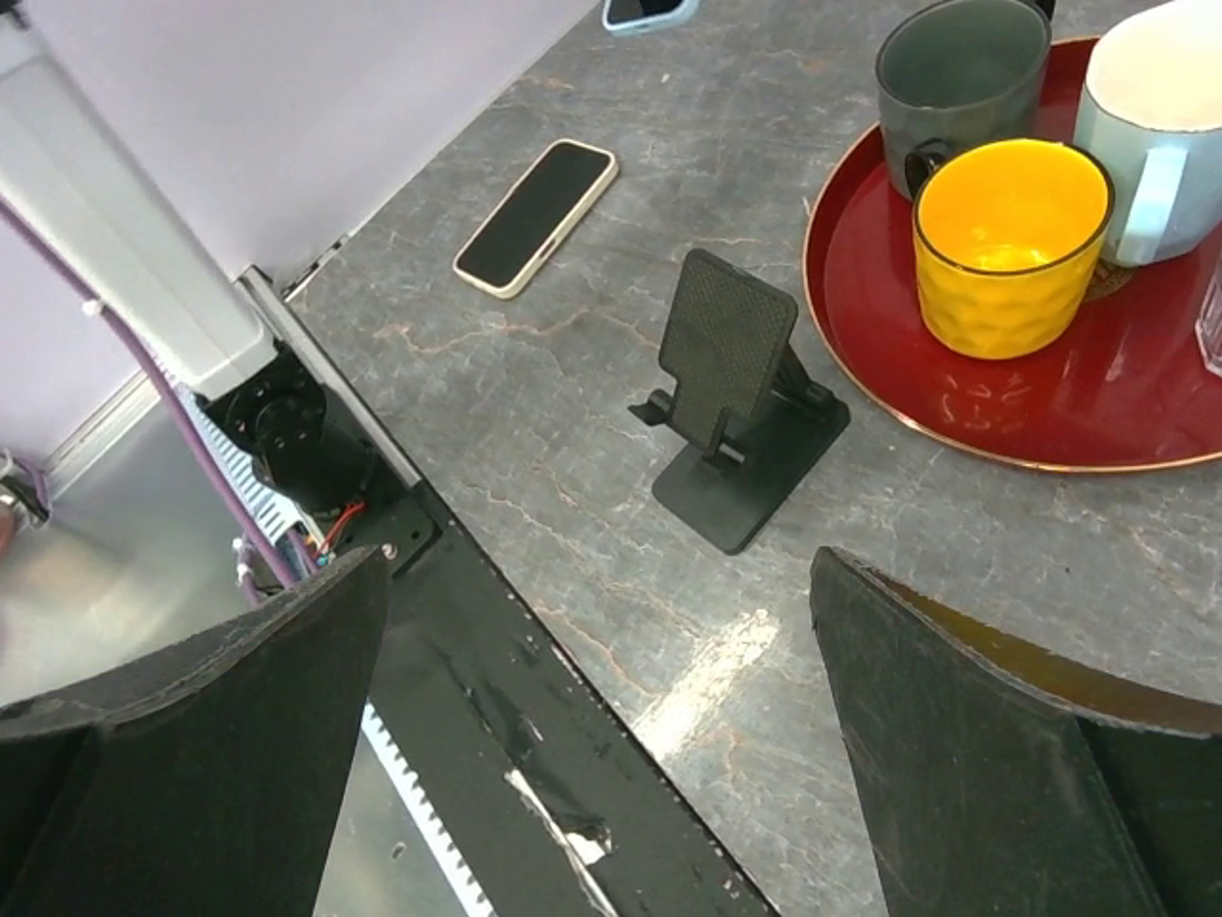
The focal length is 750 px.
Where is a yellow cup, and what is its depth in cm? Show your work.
Position in the image: (1012, 218)
Edge pixels: (1014, 140), (1014, 356)
Size in the image = 356 - 140 = 216 px
Real size ≈ 11.1 cm
Distance = focal length · real size / size in the image = 750 · 11.1 / 216 = 38.5 cm
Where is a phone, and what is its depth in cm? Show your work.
Position in the image: (569, 176)
Edge pixels: (477, 286), (592, 148)
Size in the image = √((592 - 477)² + (286 - 148)²) = 180 px
Real size ≈ 15.1 cm
Distance = focal length · real size / size in the image = 750 · 15.1 / 180 = 62.9 cm
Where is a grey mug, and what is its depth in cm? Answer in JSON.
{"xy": [961, 67], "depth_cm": 45.5}
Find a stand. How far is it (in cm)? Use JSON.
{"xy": [728, 367], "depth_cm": 36.2}
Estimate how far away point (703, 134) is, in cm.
59.1
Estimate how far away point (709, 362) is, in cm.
37.1
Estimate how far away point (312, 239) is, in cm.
76.6
